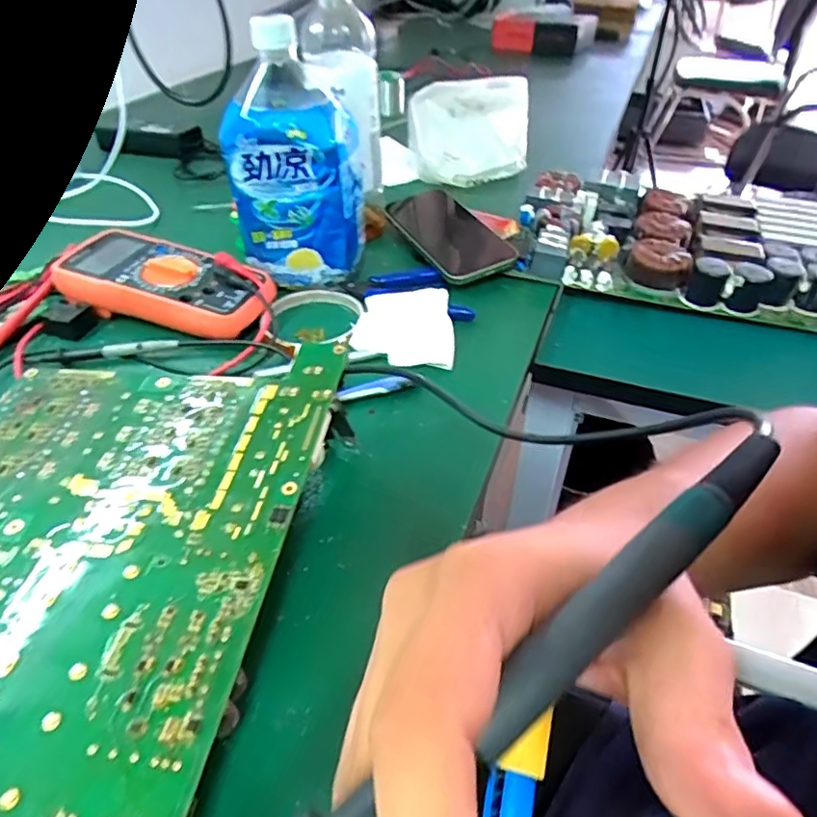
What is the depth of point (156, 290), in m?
0.47
